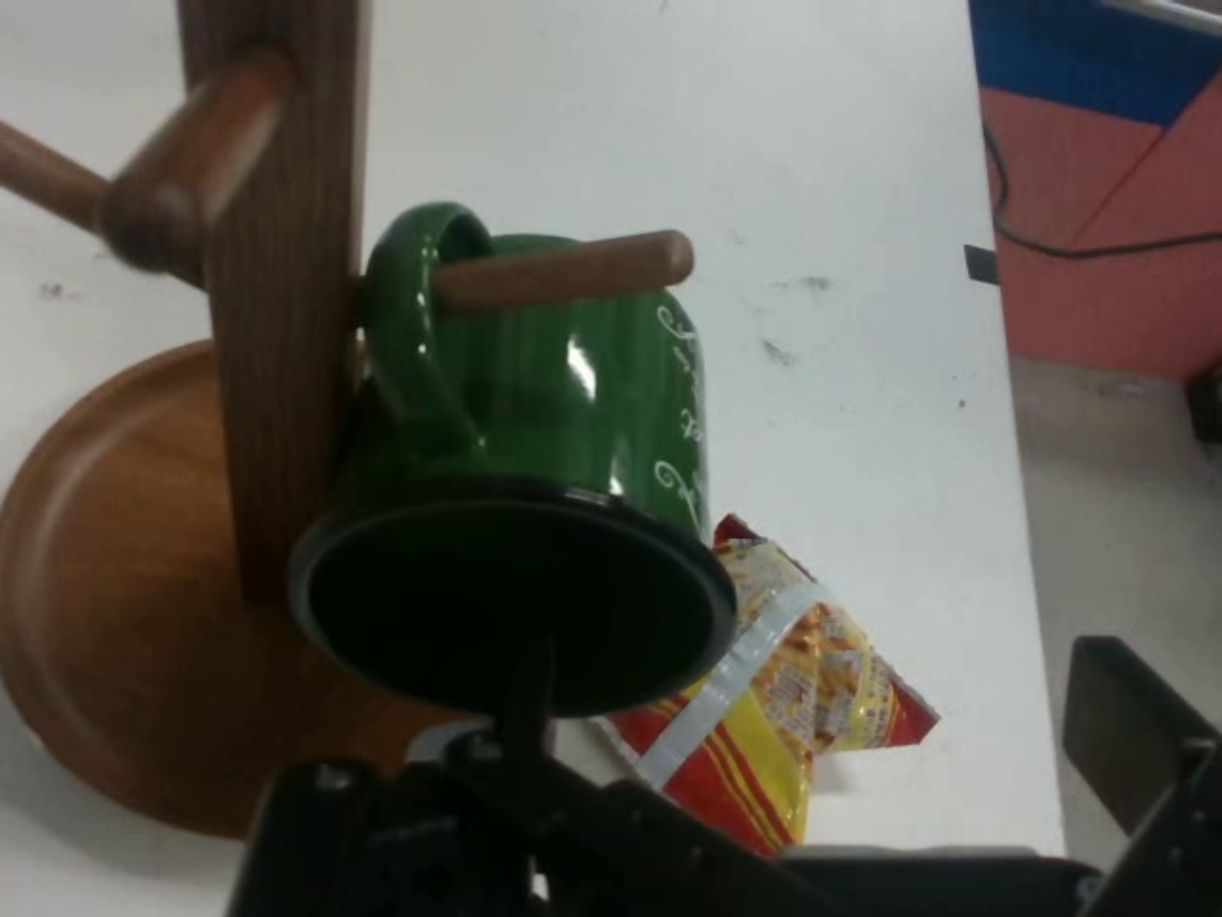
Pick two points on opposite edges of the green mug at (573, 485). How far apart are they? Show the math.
Physical size ≈ 7.4 cm
Edges: (352, 429), (707, 520)
Apparent size = √((707 - 352)² + (520 - 429)²) = 366 px
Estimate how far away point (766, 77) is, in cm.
49.5
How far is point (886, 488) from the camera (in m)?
0.401
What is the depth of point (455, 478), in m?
0.208
